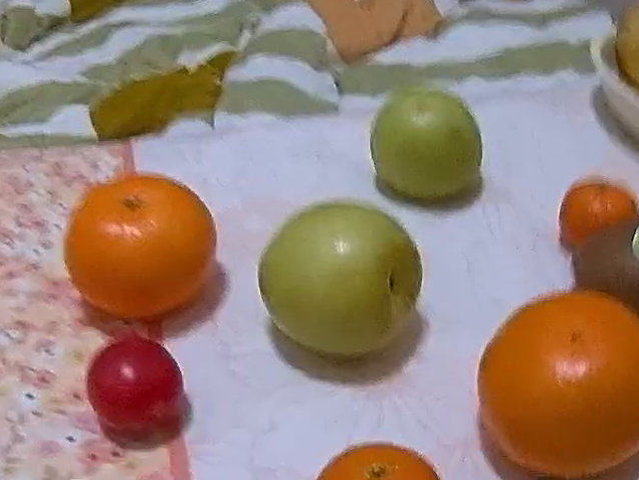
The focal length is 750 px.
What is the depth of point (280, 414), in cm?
24.9
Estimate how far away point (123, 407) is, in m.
0.23
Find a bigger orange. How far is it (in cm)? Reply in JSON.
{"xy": [570, 381], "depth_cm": 20.4}
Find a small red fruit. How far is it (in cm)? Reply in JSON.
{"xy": [133, 384], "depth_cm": 23.2}
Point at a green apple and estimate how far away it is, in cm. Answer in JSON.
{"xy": [342, 279], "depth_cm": 24.1}
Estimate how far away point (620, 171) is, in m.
0.37
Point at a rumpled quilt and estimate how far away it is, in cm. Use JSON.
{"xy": [113, 22], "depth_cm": 99.0}
